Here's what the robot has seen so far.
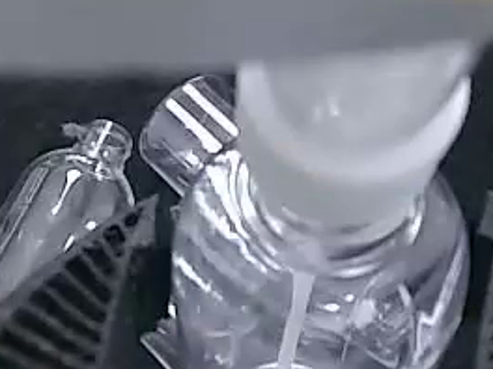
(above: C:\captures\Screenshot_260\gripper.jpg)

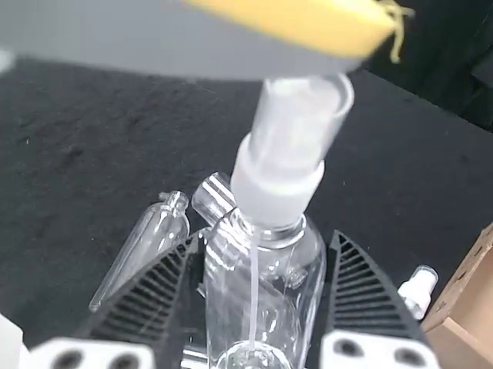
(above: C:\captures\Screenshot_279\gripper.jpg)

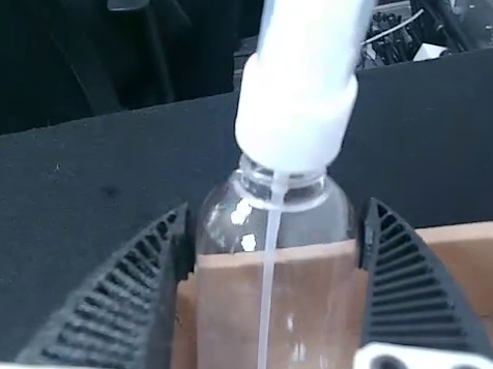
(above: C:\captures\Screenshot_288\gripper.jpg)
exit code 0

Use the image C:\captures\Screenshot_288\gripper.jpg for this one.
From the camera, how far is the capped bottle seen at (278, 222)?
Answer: 11.0 cm
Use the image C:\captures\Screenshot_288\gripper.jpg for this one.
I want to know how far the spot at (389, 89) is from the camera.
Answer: 25.3 cm
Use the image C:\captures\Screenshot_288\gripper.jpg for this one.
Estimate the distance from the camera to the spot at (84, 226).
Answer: 23.4 cm
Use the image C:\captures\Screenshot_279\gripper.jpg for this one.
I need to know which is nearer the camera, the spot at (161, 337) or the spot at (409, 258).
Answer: The spot at (161, 337)
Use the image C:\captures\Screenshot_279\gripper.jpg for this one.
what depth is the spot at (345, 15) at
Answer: 6.3 cm
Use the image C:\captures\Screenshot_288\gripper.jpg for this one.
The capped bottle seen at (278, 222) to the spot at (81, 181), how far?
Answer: 17.3 cm
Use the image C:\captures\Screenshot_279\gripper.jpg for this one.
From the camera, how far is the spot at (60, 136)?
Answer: 35.6 cm
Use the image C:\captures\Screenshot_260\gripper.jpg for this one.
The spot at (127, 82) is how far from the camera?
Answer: 33.5 cm
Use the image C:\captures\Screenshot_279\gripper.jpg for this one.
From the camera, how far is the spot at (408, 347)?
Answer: 7.7 cm
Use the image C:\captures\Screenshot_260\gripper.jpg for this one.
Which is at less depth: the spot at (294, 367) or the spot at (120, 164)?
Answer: The spot at (294, 367)
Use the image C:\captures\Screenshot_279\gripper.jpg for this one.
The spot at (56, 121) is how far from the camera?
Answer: 36.9 cm
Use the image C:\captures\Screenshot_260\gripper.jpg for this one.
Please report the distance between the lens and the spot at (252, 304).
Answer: 11.5 cm
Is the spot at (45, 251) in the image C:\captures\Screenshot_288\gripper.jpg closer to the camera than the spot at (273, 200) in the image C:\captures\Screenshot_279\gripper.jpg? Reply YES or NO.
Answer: NO
